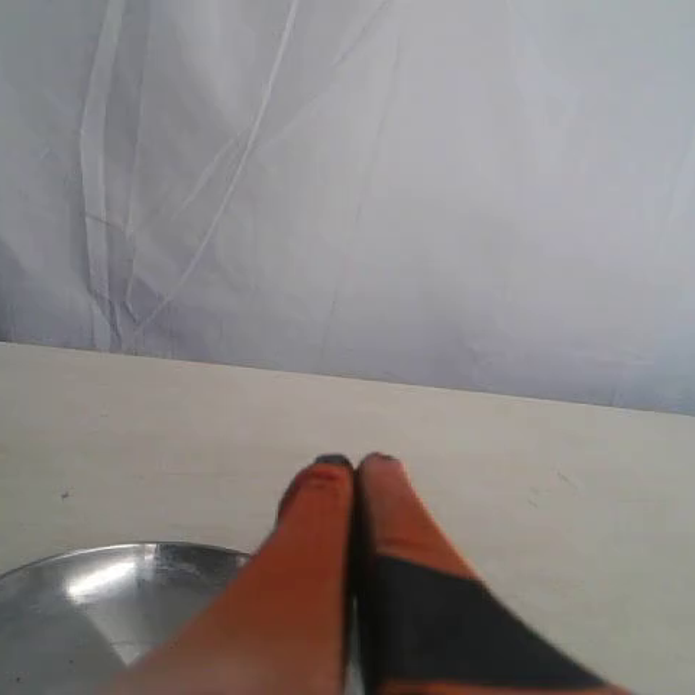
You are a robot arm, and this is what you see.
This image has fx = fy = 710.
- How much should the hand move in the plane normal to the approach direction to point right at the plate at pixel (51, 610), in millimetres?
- Left 133 mm; down 160 mm.
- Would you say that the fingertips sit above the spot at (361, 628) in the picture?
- Yes.
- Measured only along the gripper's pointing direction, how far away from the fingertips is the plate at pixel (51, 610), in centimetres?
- About 14.9 cm.
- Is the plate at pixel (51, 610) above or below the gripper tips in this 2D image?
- Below.
